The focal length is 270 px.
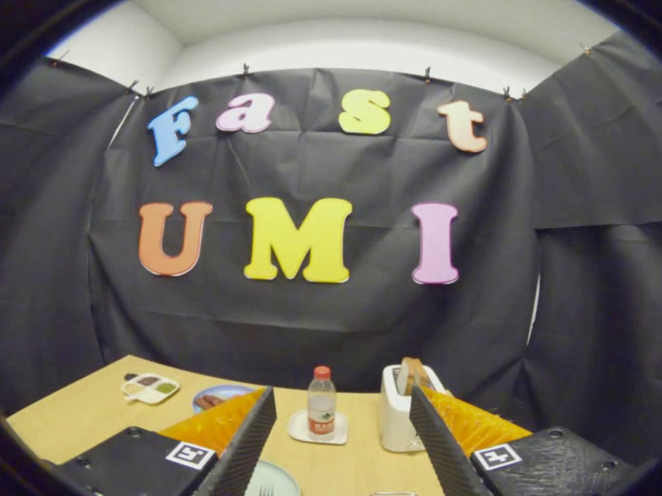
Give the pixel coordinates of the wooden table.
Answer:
(341, 476)

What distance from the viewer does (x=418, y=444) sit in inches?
14.82

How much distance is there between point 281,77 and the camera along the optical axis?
0.953 meters

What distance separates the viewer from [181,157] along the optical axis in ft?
3.004

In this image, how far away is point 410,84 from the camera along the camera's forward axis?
950mm

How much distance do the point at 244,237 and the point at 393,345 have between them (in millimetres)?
655

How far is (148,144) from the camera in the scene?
36.29 inches

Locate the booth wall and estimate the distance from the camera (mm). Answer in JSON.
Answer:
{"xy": [324, 333], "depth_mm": 855}

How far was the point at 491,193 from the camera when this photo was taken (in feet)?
2.889

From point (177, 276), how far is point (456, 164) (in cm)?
113.3

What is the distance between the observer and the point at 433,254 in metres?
0.877

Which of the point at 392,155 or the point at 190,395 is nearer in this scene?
the point at 190,395

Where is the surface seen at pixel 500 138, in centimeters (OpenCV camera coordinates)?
(68.3, -54.1, 88.0)

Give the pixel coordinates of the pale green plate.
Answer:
(278,486)

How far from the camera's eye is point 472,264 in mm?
872

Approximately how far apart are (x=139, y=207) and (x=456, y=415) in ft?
3.909

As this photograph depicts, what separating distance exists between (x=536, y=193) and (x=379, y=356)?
0.957m

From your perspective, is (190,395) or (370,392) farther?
(370,392)

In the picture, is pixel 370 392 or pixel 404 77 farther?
pixel 404 77

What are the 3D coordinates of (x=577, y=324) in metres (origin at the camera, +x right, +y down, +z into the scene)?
(0.785, 0.261, 0.557)
